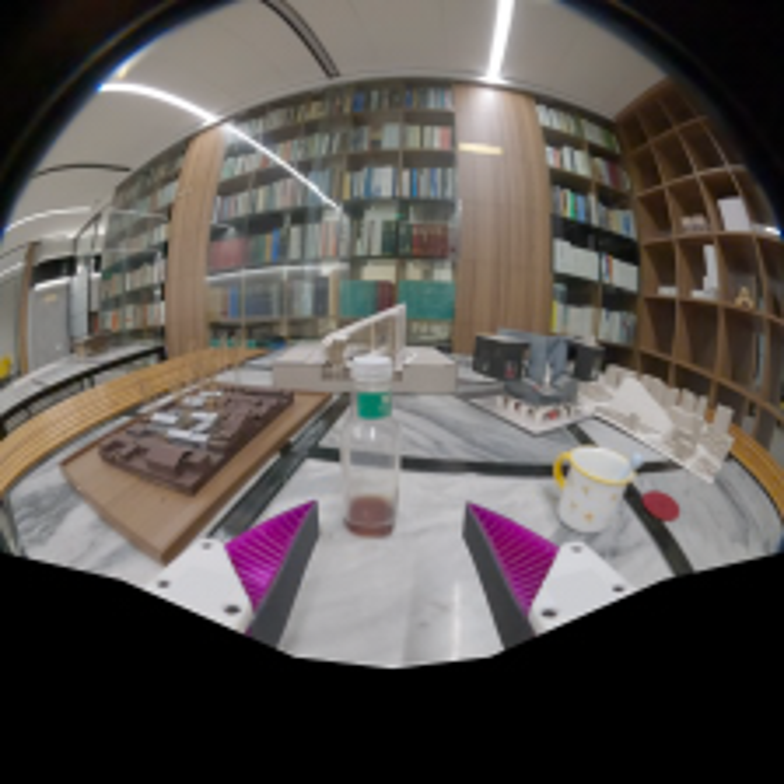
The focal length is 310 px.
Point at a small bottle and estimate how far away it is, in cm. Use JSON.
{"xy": [372, 435], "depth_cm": 29.6}
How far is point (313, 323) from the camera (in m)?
2.42
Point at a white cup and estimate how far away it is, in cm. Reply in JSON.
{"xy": [593, 495], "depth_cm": 29.7}
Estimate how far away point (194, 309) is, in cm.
248.3
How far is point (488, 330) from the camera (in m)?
2.20
